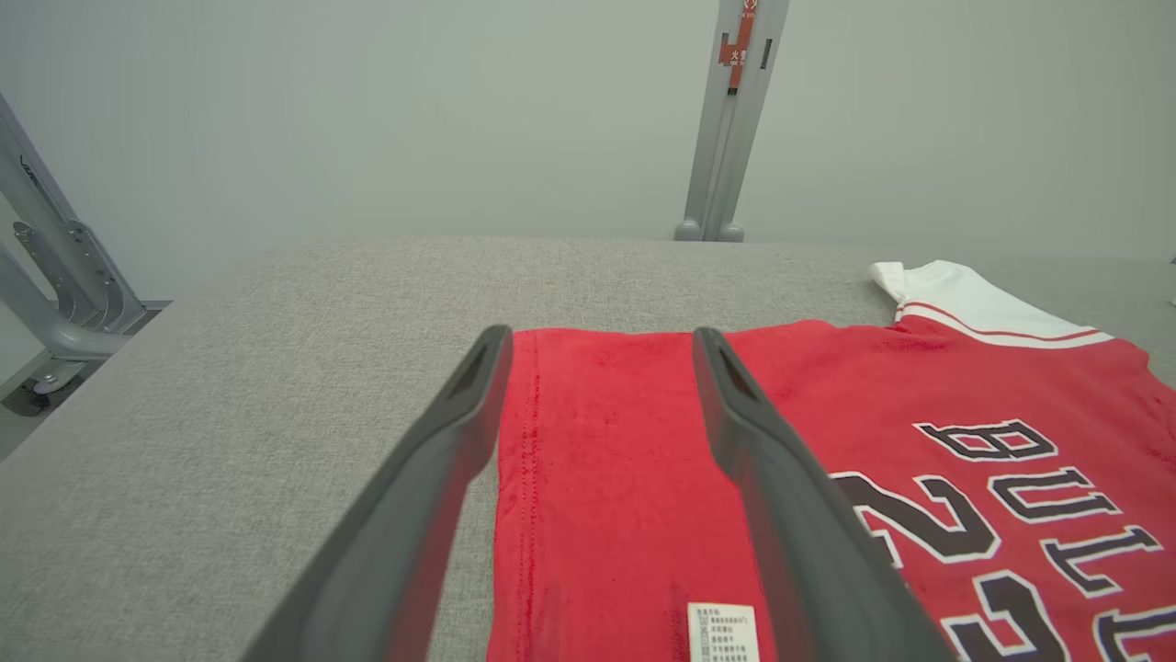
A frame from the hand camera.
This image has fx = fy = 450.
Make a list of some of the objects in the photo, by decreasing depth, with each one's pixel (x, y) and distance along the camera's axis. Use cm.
1. grey metal stand: [746, 42]; 56.9 cm
2. red basketball jersey: [1014, 462]; 22.4 cm

